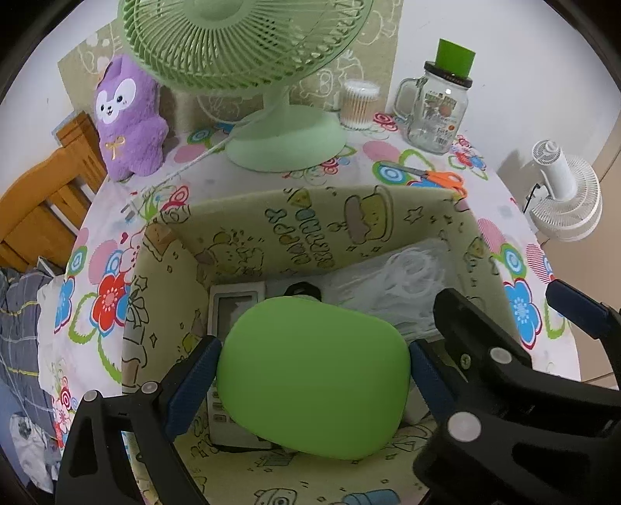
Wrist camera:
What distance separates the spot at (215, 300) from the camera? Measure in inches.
About 6.6in from the camera.
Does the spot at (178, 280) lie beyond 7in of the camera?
No.
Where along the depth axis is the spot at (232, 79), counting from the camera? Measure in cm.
I'd estimate 14.3cm.
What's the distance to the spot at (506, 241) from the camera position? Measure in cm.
Somewhere near 23.2cm.
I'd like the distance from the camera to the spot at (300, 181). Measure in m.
Approximately 0.262m.
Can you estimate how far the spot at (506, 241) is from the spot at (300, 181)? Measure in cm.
About 27.4cm apart.
